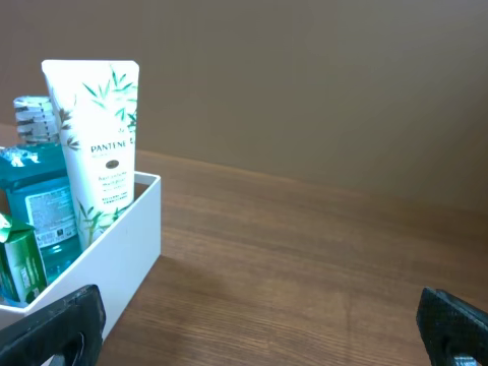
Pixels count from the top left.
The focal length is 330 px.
**Question:** Sideways, where's the green carton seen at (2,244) compared to the fingertips?
**Answer:** Left 19.6 cm.

**Question:** In the gripper's own coordinates, how far up or down is the white leaf-printed tube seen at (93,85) from its approach axis?
**Answer:** Up 3.2 cm.

**Question:** What's the approach-axis offset to the green carton from the fingertips?
**Answer:** Approximately 12.5 cm.

**Question:** The white leaf-printed tube sits on which side of the fingers, left or right?
**Answer:** Left.

